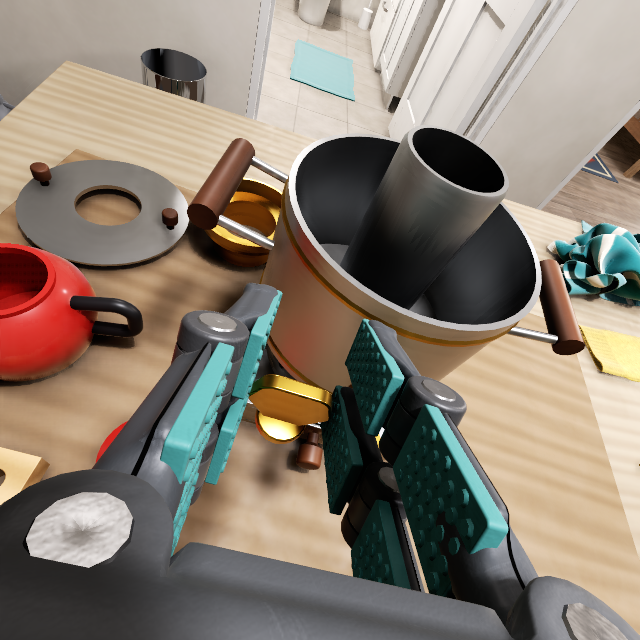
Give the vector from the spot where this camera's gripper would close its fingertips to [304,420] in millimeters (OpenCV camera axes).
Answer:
(0, 17, 17)

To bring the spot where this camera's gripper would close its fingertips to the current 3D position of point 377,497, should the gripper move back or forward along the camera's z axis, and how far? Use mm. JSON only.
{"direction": "back", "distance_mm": 31}

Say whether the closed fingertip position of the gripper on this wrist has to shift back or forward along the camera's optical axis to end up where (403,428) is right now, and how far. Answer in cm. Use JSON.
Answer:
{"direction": "back", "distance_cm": 3.6}

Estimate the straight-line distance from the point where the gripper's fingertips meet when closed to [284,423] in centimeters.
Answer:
3.1

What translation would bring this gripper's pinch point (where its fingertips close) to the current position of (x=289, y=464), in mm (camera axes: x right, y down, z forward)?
(-20, 100, 182)

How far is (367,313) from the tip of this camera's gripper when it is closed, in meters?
0.059

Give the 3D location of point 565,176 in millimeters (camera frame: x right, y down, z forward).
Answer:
(1090, -637, 1615)

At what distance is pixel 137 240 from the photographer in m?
0.375

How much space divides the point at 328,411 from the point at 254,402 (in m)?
0.029

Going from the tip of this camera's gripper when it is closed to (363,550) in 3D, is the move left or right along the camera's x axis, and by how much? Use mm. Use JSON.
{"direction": "right", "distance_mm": 17}

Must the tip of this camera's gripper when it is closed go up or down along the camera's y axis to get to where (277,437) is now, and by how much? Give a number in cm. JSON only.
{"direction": "down", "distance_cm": 2.5}

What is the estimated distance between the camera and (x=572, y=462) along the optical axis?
0.397m

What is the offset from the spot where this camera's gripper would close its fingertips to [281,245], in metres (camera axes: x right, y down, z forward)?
(-0.015, -0.064, 0.076)

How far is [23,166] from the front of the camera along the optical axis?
1.352ft

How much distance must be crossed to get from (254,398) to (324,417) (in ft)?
0.090

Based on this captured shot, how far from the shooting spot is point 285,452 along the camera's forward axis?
12.34 inches

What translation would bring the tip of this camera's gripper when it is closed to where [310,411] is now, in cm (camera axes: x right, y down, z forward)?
(0.3, 1.2, 0.9)

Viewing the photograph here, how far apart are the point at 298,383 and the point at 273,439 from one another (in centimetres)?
3.1

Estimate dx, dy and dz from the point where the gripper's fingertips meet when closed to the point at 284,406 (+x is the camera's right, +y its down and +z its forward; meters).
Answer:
(-0.007, 0.010, 0.010)

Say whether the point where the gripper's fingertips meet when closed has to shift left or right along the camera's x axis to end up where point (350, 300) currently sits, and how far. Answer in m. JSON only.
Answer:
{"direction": "right", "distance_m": 0.021}
